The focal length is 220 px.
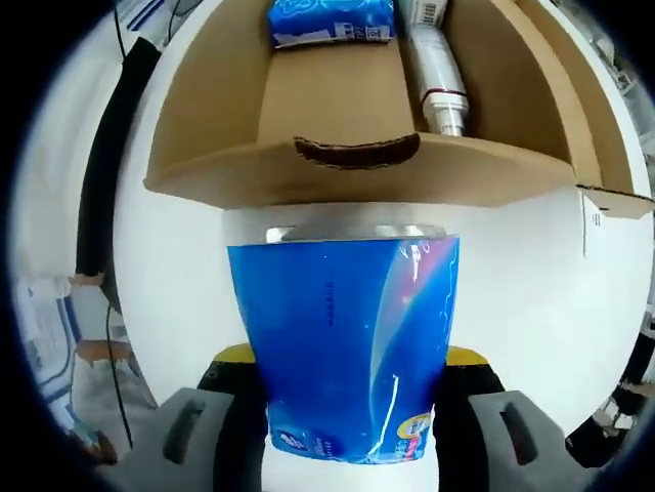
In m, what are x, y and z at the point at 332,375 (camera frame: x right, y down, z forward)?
(-0.004, 0.045, 0.068)

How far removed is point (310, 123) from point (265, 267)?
10.9 cm

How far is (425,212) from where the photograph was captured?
129mm

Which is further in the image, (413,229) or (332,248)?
(413,229)

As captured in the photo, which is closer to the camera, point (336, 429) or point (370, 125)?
point (336, 429)

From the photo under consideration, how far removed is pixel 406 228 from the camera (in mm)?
131

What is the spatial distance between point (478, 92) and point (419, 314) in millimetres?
125

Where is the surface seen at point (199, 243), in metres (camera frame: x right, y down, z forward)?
(-0.120, -0.006, 0.149)

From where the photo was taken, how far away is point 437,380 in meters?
0.070

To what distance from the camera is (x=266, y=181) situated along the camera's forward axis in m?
0.073

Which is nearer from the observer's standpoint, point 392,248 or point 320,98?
point 392,248

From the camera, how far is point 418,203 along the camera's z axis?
128 mm

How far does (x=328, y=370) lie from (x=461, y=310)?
108mm

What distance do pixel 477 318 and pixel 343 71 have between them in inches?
8.23

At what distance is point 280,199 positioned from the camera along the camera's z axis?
0.372 feet

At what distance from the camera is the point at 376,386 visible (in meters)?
0.067

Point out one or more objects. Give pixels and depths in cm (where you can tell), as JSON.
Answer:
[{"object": "white bench", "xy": [532, 297]}, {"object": "shoe box", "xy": [348, 169], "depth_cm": 6.1}, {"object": "silver bottle", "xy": [438, 77], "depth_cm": 8.9}, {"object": "blue soft pack", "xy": [348, 349], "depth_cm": 6.6}]

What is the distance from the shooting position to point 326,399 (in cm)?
6.9
